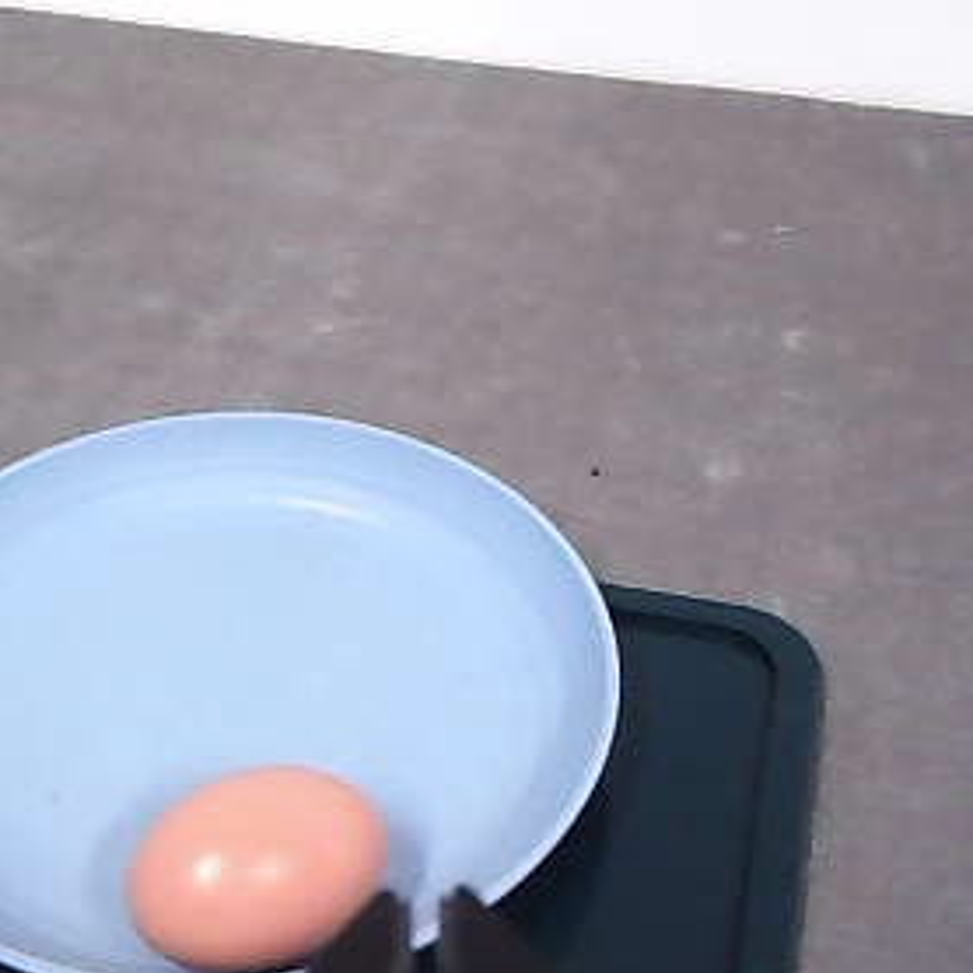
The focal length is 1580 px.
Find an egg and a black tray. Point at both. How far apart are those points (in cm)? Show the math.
Egg: pixel (253, 873), depth ≈ 33.9 cm
Black tray: pixel (663, 908), depth ≈ 38.2 cm
Difference in the image plane ≈ 9.6 cm
Depth difference = 38.2 - 33.9 = 4.3 cm
Straight-line distance = √(difference in the image plane² + depth difference²) = √(9.6² + 4.3²) = 10.5 cm
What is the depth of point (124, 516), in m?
0.464
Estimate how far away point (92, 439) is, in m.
0.464
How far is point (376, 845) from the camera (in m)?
0.355
